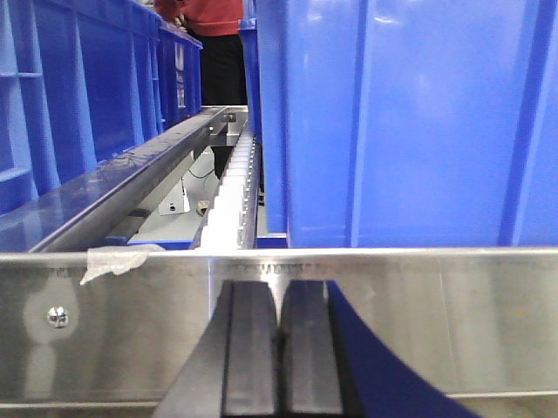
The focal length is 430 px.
Which would the camera see as farther away: the point at x=233, y=384 or the point at x=91, y=313?
[A] the point at x=91, y=313
[B] the point at x=233, y=384
Answer: A
If you stretched a string from the point at x=337, y=399 straight to the point at x=211, y=265, how long would it be?
[A] 280 mm
[B] 128 mm
Answer: B
I'd like the distance from the camera to the point at x=211, y=265.
[A] 197 mm
[B] 119 mm
Answer: A
From the viewpoint of this shot, is the point at x=46, y=303 under 100 mm away?
[A] No
[B] Yes
Answer: A
Which of these two is further from the camera: the point at x=337, y=399, the point at x=37, y=256?
[A] the point at x=337, y=399
[B] the point at x=37, y=256
Answer: B
the depth at the point at x=365, y=153?
[A] 446 mm
[B] 212 mm
Answer: B
Estimate the true distance between the point at x=233, y=384 and the point at x=37, y=256.
[A] 150 mm
[B] 212 mm
[C] 300 mm
[D] 106 mm
Answer: A
